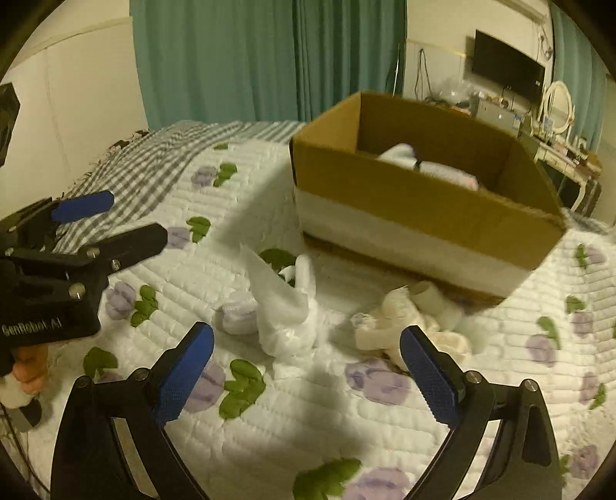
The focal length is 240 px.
Is the small white sock at pixel (239, 317) further away from the camera than the cardboard box at pixel (403, 204)?
Yes

Report the point-to-point distance between the white roll at pixel (435, 298) and the cream cloth at pixel (388, 323). A rough figure will do.
43 millimeters

does the cream cloth at pixel (388, 323) sit further than 220 millimeters away from the lens
No

What is the Euclidean distance between the cardboard box at pixel (403, 204) and the spot at pixel (316, 76)? A rough figure will do.
1989 millimeters

Which one is less deep in the scene, the white roll at pixel (435, 298) or the spot at pixel (414, 184)?
The spot at pixel (414, 184)

